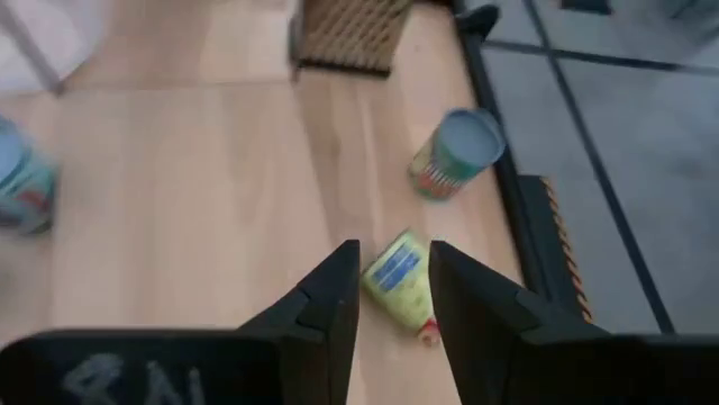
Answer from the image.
Relative to the end effector, the tipped can at x=452, y=155 falls on the right.
The range from the camera to the tipped can at x=452, y=155 is 33 cm.
